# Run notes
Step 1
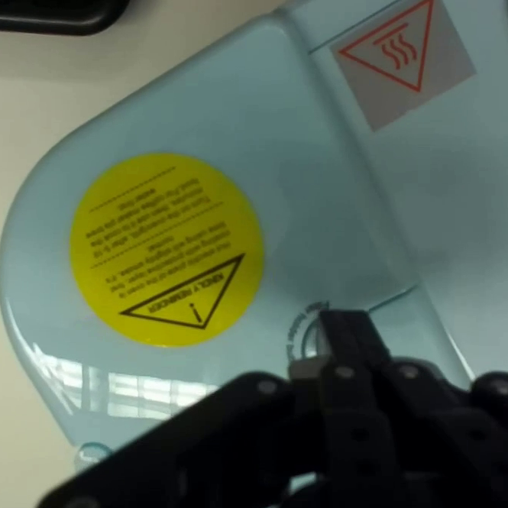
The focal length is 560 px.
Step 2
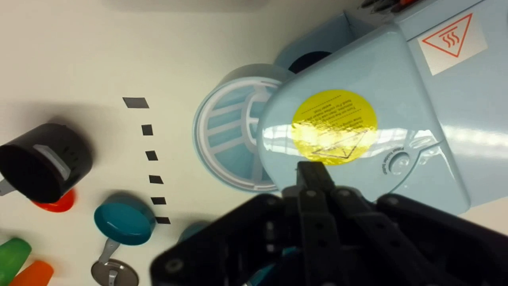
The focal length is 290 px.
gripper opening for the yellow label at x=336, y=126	64 millimeters.
